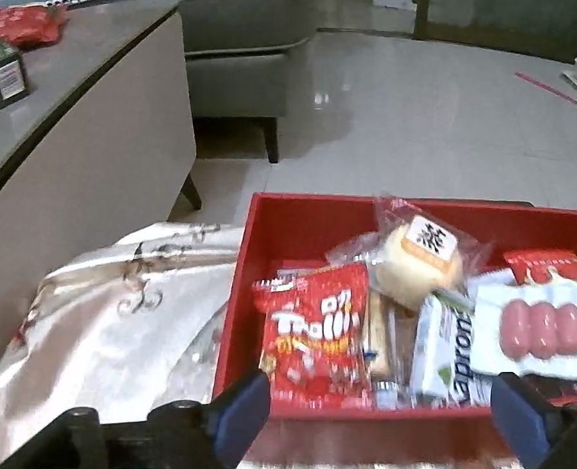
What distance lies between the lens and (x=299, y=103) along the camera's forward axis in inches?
48.87

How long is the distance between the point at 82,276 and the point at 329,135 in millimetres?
823

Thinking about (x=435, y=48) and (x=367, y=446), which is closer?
(x=367, y=446)

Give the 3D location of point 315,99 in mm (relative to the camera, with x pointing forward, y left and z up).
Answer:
(1253, -63, 361)

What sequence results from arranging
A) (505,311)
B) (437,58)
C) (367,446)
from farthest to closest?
(437,58) > (505,311) > (367,446)

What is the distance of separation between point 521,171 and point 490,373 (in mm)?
882

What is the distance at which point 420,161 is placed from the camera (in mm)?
1026

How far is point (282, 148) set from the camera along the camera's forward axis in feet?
3.490

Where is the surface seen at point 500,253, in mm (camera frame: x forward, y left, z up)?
(366, -174, -14)

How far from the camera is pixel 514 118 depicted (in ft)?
3.925

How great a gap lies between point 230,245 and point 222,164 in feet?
2.084

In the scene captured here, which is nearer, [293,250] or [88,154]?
[293,250]

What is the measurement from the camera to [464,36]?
1658mm

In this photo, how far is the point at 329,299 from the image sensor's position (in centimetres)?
30.1

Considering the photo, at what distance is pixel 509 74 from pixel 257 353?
1508 mm

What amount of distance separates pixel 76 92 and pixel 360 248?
316 mm

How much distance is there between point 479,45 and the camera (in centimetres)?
166.2

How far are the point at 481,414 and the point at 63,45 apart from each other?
0.586m

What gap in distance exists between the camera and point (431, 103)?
4.097 ft

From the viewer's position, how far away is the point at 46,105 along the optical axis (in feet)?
1.273

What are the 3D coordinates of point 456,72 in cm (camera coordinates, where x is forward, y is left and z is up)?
(144.1, -53.1, 54.3)

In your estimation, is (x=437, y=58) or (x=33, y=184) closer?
(x=33, y=184)

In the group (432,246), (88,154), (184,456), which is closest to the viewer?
(184,456)
